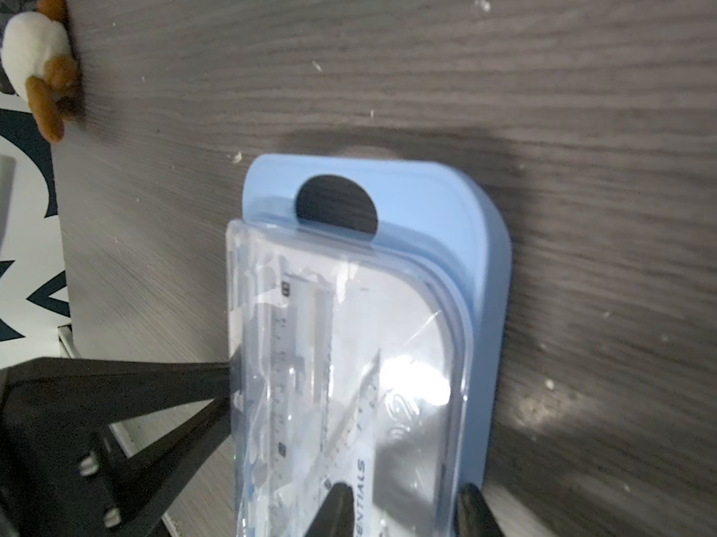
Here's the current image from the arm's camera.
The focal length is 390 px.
**Question:** What distance is the small brown-and-white plush toy from the robot's fingertips?
**Answer:** 42.3 cm

